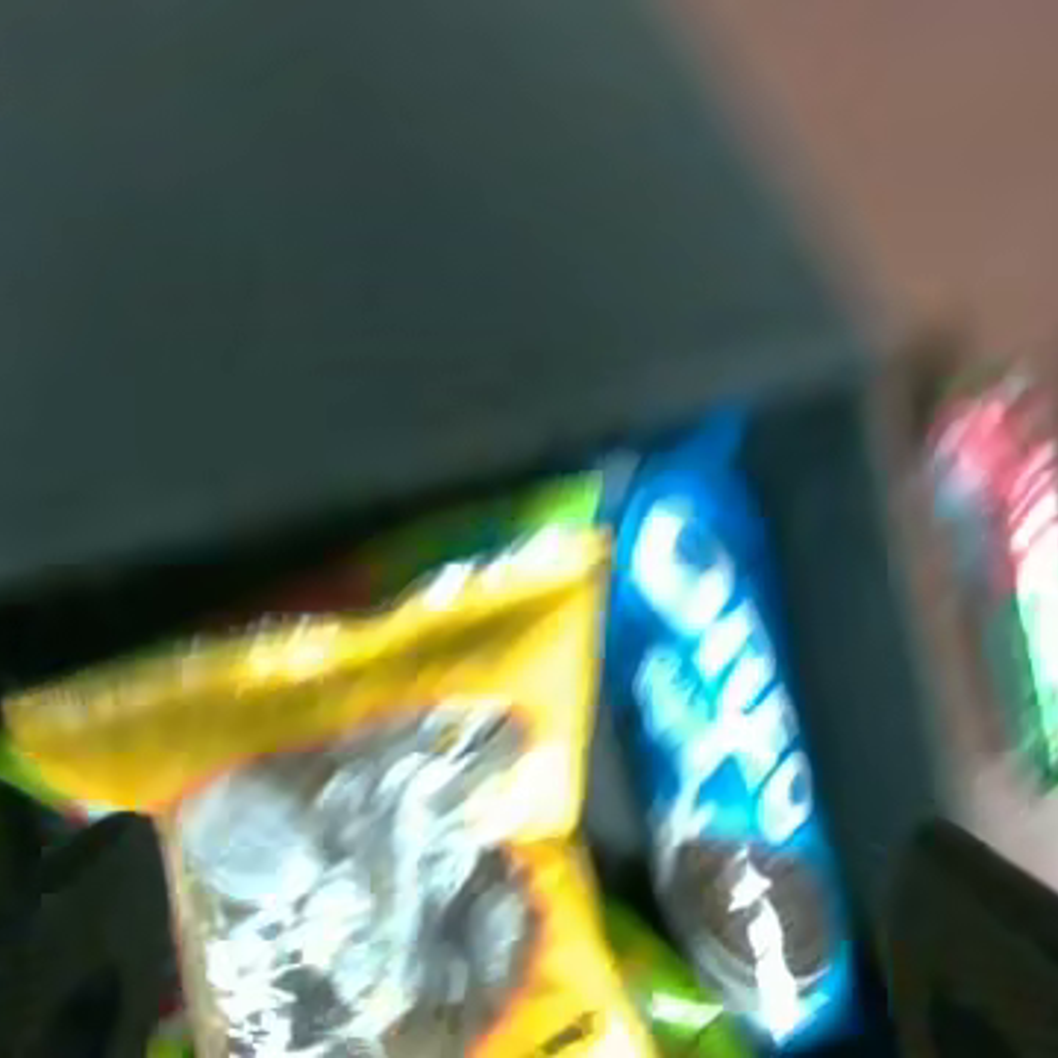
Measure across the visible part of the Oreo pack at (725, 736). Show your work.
Actual span ≈ 4.6 cm
Edges: (624, 758), (799, 721)
Span in pixels = sqrt((799 - 624)^2 + (758 - 721)^2) = 179 px
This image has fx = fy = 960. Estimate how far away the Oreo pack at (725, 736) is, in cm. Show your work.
Distance from the camera = focal length * actual span / span in pixels = 960 * 4.6 / 179 = 24.7 cm
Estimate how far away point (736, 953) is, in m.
0.246
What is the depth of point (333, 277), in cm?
19.3
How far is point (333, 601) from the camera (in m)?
0.225
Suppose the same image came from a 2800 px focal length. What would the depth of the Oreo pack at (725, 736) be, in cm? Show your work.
Distance from the camera = focal length * actual span / span in pixels = 2800 * 4.6 / 179 = 72.0 cm
